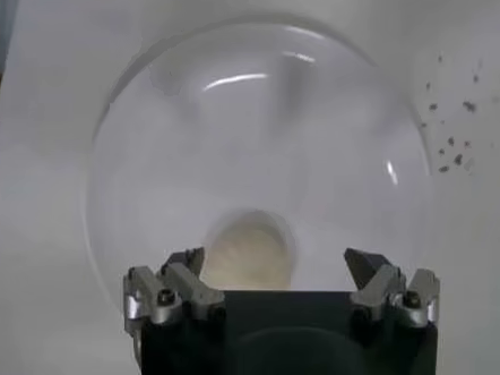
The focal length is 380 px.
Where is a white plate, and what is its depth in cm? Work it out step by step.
Position in the image: (258, 120)
Edges: (92, 164), (423, 151)
Size in the image = √((423 - 92)² + (164 - 151)²) = 331 px
Physical size ≈ 30.6 cm
Depth = focal length · physical size / size in the image = 380 · 30.6 / 331 = 35.1 cm
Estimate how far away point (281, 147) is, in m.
0.358
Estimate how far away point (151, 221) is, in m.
0.340
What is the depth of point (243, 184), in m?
0.356
